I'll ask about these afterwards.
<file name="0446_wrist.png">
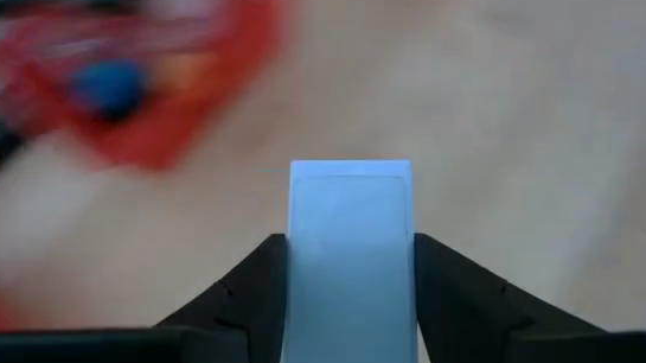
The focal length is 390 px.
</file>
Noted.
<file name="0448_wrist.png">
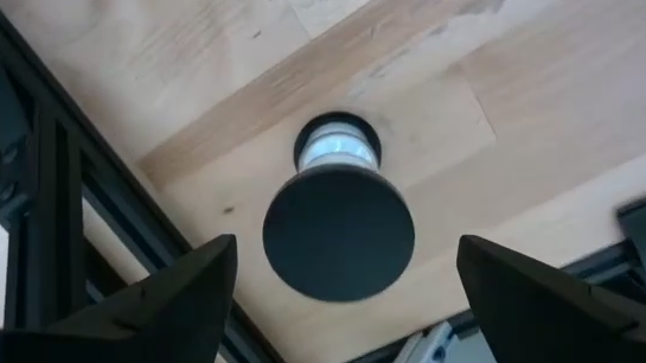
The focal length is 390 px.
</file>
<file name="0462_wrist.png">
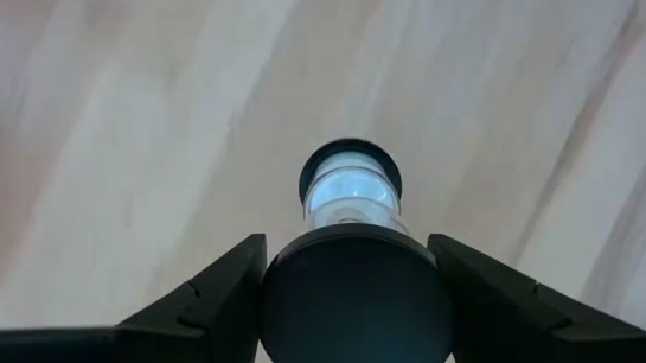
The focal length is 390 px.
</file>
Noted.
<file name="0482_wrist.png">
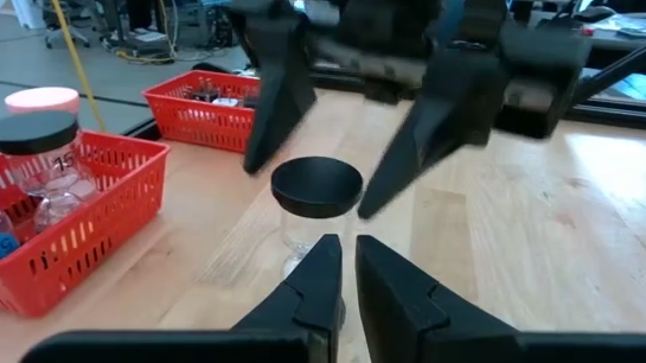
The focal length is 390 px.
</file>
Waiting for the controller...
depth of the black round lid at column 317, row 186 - 18 cm
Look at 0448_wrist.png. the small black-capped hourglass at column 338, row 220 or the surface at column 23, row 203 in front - the small black-capped hourglass at column 338, row 220
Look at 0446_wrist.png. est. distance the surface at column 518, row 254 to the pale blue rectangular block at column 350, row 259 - 14 cm
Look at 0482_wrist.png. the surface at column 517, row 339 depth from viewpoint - 4 cm
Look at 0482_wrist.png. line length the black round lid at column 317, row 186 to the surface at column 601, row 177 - 40 cm
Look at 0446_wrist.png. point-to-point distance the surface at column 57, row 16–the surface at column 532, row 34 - 28 cm
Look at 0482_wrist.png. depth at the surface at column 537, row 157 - 47 cm
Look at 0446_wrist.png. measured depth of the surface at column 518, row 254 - 20 cm
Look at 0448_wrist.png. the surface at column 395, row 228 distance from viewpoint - 12 cm
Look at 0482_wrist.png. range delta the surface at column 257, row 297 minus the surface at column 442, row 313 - 19 cm
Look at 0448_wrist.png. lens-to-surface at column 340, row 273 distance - 12 cm
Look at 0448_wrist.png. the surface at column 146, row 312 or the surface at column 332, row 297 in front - the surface at column 146, row 312
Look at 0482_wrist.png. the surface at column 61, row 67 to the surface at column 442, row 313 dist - 436 cm
